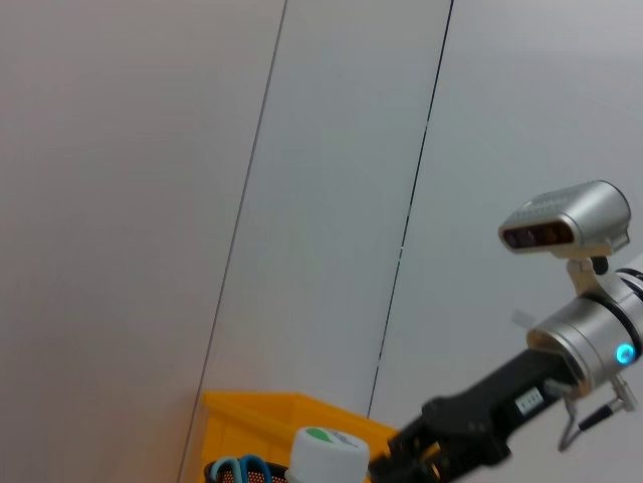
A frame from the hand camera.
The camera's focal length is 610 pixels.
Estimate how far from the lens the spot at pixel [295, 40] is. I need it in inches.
The depth is 26.7 inches.
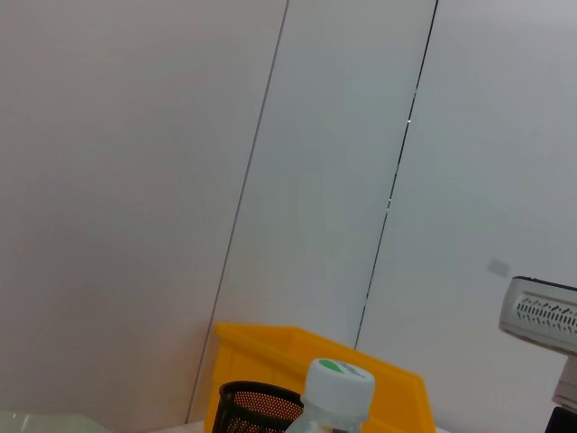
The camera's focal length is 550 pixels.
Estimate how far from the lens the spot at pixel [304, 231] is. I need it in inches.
The depth is 30.2 inches.
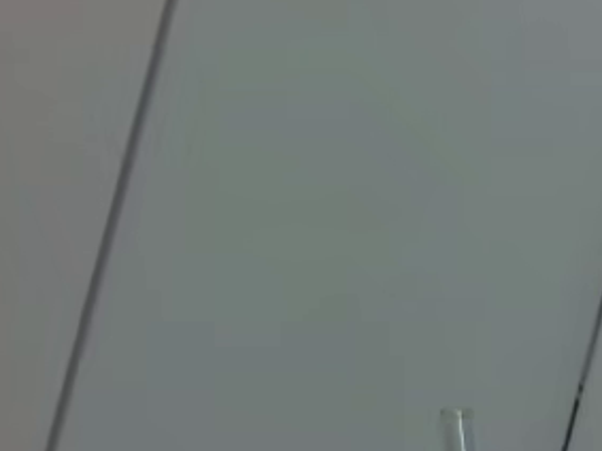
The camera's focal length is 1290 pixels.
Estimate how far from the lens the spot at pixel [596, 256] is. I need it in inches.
The depth is 26.6 inches.
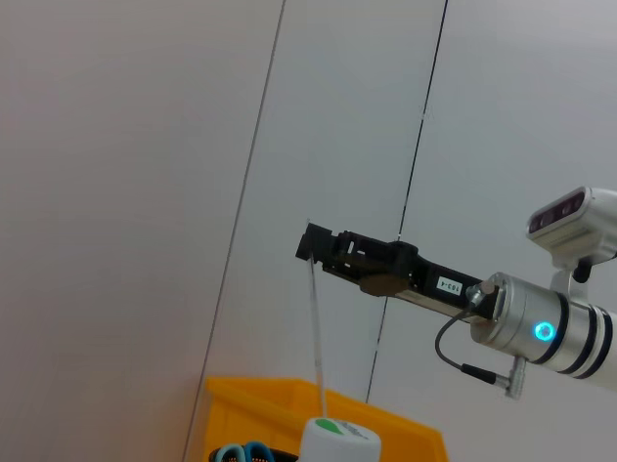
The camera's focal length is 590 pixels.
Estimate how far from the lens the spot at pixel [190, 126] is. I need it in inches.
The depth is 21.7 inches.
